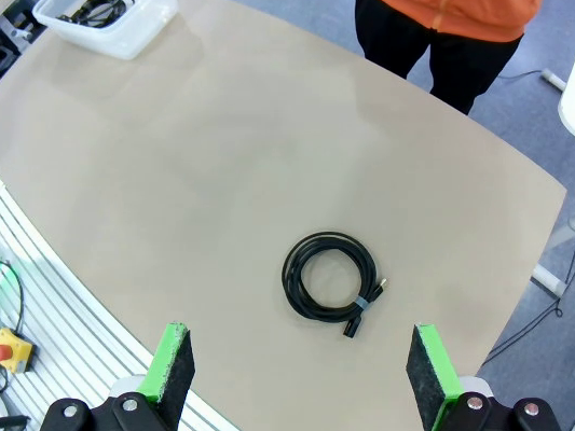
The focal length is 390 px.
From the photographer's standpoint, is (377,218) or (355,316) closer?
(355,316)

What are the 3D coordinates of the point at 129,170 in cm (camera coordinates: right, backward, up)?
(-27.0, -63.4, 7.9)

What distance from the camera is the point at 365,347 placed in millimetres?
505

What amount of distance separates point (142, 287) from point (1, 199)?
0.613 meters

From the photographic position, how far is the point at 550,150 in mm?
1482

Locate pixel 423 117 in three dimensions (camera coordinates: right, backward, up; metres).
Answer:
(0.223, -0.606, 0.162)

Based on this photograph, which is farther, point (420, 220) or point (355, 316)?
point (420, 220)

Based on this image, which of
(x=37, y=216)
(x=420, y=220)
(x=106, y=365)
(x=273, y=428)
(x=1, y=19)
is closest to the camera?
(x=273, y=428)

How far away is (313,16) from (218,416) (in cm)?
190.3

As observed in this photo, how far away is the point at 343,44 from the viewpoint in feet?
5.894

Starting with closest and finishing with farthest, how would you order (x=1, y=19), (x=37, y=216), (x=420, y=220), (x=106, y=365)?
(x=420, y=220) → (x=37, y=216) → (x=106, y=365) → (x=1, y=19)

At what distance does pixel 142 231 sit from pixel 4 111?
54.0cm

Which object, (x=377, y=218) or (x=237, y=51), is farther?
(x=237, y=51)

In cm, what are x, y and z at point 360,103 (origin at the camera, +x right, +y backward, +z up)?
(12.1, -62.5, 18.5)

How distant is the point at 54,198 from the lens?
0.637 meters

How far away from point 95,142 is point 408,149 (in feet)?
1.810

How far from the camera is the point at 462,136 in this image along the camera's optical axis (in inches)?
23.17

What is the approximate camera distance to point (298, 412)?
0.486 meters

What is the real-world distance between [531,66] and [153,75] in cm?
182.7

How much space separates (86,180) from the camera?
64.0cm

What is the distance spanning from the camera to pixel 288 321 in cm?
52.8

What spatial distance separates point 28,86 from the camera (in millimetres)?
749

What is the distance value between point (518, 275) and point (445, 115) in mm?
283
